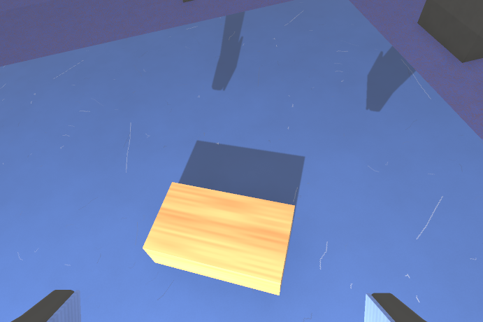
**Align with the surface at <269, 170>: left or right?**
I'd say right.

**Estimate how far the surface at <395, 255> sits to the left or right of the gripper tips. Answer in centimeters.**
Around 11.8 cm right.

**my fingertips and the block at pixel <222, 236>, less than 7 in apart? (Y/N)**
Y

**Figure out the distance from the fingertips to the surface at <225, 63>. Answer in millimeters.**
Distance is 302 mm.

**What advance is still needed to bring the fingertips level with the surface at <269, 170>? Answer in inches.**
It's 6.1 in.

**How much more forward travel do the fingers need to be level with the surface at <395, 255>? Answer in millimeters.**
About 97 mm along the axis.

